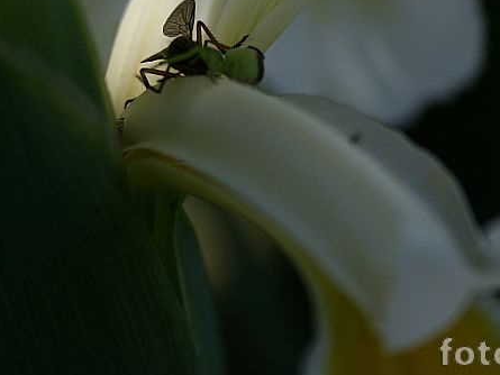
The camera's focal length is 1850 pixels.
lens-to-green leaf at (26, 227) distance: 17.5 cm
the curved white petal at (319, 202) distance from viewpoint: 16.2 cm
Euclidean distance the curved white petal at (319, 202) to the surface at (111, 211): 2.5 cm
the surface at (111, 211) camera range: 17.7 cm
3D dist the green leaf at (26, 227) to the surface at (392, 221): 3.8 cm
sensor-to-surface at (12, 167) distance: 17.3 cm
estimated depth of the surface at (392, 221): 15.6 cm
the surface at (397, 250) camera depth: 15.3 cm
